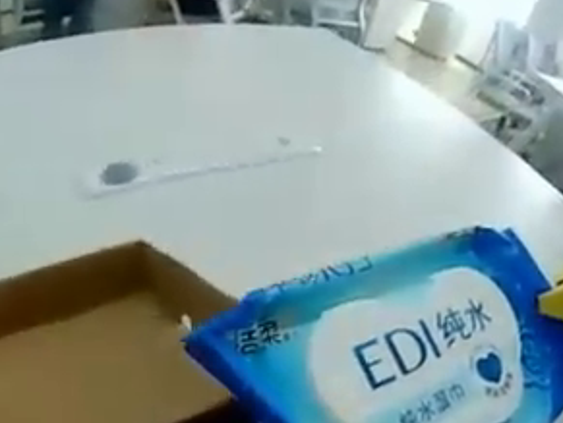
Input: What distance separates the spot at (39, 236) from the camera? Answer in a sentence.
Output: The estimated depth of the spot at (39, 236) from the camera is 33.3 centimetres.
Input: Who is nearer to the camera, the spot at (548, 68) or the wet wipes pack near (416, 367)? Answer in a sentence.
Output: Of the wet wipes pack near (416, 367) and the spot at (548, 68), the one nearer the lens is the wet wipes pack near (416, 367).
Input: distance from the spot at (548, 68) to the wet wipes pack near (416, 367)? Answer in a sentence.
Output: From the spot at (548, 68) to the wet wipes pack near (416, 367) it is 375.4 centimetres.
